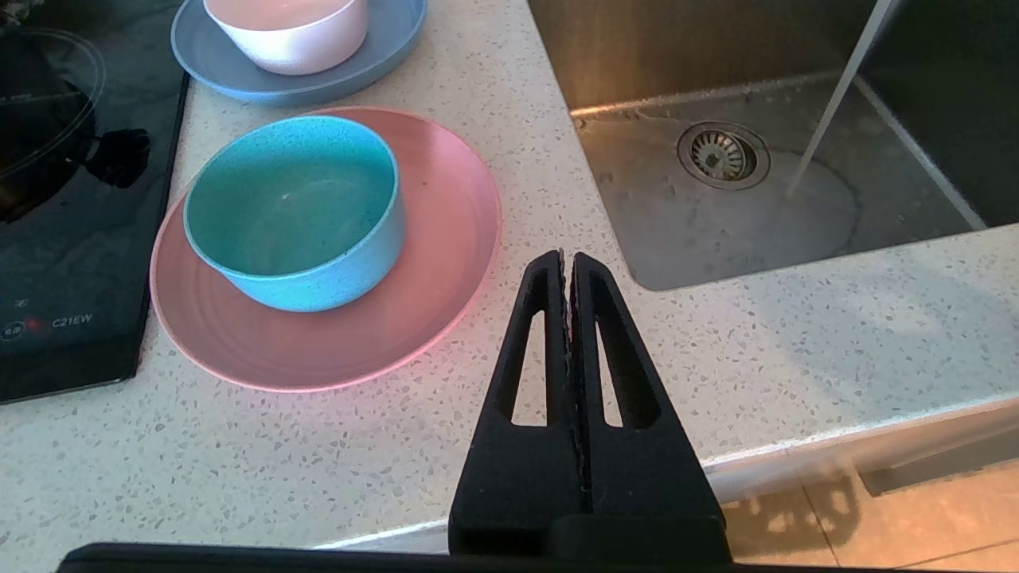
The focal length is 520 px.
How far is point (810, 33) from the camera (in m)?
0.669
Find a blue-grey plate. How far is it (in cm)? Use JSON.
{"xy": [217, 64], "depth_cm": 39.4}
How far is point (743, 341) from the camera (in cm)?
29.6
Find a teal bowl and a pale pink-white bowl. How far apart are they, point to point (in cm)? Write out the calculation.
Teal bowl: pixel (295, 221), depth ≈ 32.6 cm
Pale pink-white bowl: pixel (298, 37), depth ≈ 36.8 cm
Difference across the image ≈ 13.9 cm
Depth difference = 36.8 - 32.6 = 4.2 cm
Straight-line distance = √(difference across the image² + depth difference²) = √(13.9² + 4.2²) = 14.5 cm
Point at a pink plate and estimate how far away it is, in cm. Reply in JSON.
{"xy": [277, 351], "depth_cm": 29.3}
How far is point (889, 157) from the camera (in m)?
0.667
